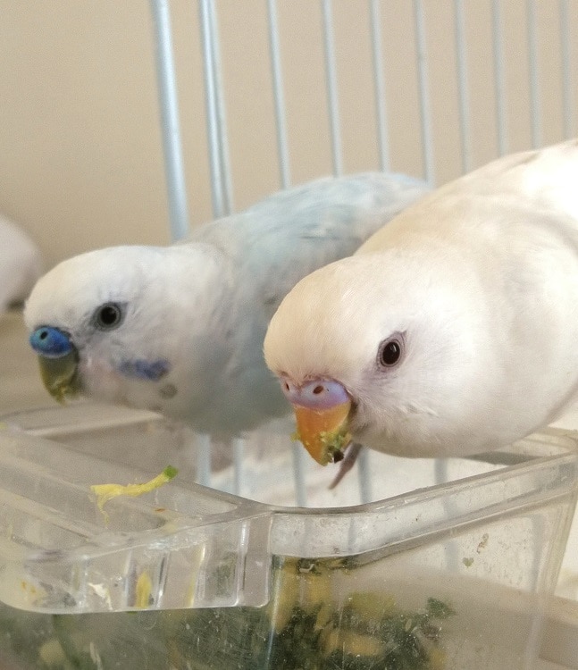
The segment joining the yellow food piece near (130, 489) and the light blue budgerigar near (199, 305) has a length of 67mm.
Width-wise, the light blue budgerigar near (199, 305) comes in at 40mm.
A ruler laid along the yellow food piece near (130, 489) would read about 13mm.
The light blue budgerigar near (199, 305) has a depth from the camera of 250mm.
